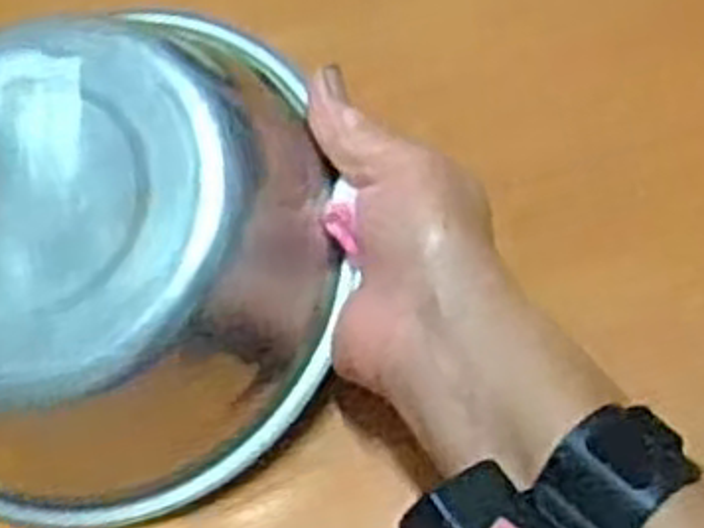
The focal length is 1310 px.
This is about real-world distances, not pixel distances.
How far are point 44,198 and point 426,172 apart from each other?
13.6 cm

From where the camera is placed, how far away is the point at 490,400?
43.5cm

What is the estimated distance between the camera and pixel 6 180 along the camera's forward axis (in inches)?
18.58

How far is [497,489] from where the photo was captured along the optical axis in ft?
1.308

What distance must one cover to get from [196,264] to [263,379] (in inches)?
2.43

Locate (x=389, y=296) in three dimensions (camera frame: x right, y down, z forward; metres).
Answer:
(0.013, 0.011, 0.462)

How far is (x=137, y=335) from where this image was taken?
45.1cm

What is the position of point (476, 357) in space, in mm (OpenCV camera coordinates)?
(42, 31, 442)

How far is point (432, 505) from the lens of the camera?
0.384 metres

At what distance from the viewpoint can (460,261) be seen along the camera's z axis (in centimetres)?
45.6

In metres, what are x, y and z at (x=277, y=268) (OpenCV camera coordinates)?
(-0.028, 0.002, 0.489)

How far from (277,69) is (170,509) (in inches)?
6.72

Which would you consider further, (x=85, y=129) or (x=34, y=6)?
(x=34, y=6)

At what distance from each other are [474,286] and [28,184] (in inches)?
6.39

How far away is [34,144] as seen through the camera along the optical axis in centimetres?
47.3

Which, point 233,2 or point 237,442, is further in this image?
point 233,2

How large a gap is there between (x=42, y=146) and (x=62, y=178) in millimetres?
15

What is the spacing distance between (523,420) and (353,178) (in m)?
0.123

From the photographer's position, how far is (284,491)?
0.496 meters

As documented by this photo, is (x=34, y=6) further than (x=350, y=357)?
Yes

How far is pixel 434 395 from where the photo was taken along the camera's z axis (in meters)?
0.445
